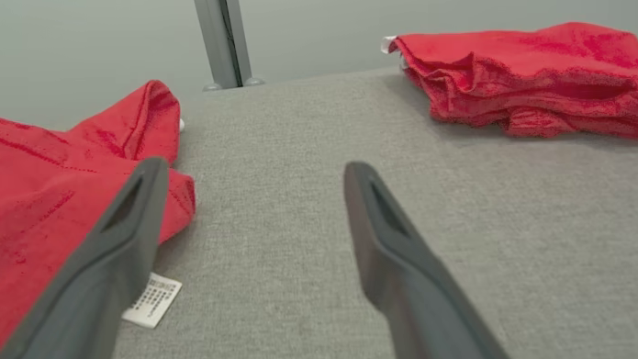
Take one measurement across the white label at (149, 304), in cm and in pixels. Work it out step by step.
Real size ~ 2.4 cm
Edge pixels: (137, 324), (166, 278)
Size in pixels = sqrt((166 - 137)**2 + (324 - 278)**2) = 54 px
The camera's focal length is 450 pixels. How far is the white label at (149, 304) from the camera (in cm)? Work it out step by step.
Distance from the camera = focal length * real size / size in pixels = 450 * 2.4 / 54 = 20.0 cm
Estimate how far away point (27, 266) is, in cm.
19.4
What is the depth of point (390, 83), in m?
0.373
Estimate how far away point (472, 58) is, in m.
0.252
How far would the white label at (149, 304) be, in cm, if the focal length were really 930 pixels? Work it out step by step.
Distance from the camera = focal length * real size / size in pixels = 930 * 2.4 / 54 = 41.3 cm
